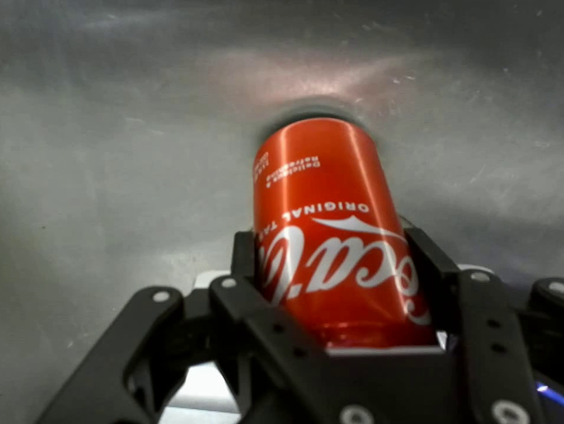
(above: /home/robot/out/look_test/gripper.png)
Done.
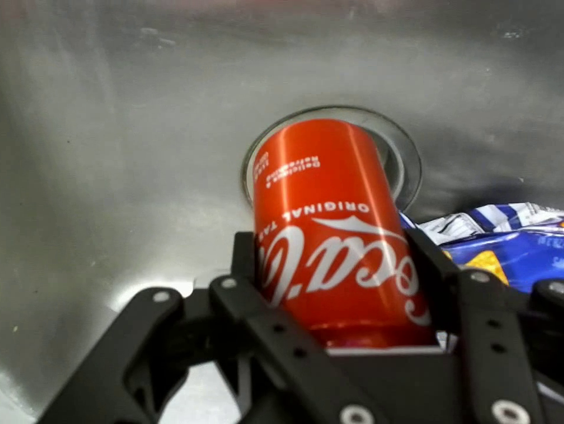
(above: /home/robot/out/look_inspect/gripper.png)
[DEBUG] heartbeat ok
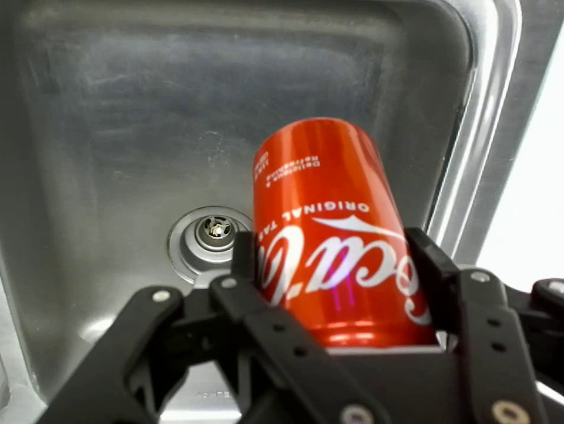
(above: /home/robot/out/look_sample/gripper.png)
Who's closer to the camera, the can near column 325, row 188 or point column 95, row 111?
The can near column 325, row 188.
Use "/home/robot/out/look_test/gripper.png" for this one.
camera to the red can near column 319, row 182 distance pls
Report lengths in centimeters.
Approximately 15 centimetres.
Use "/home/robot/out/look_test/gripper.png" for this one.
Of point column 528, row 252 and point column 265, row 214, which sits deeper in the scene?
Point column 528, row 252.
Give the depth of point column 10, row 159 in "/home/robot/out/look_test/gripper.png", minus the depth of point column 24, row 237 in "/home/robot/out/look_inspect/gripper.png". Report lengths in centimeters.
-4 centimetres.
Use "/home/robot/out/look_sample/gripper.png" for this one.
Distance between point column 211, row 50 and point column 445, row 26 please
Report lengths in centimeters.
Approximately 20 centimetres.
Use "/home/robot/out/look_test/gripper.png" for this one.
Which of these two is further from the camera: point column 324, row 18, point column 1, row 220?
Point column 1, row 220.
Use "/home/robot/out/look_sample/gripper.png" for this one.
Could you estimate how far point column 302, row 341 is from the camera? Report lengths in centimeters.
Approximately 9 centimetres.
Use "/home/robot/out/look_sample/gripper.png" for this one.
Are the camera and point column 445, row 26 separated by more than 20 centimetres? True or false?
True.
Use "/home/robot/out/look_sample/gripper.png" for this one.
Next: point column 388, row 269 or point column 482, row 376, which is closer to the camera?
Point column 482, row 376.
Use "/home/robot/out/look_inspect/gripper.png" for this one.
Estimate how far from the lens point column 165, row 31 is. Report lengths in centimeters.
Approximately 21 centimetres.
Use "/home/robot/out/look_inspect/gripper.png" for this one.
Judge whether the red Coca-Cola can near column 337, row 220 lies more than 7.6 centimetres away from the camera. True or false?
True.
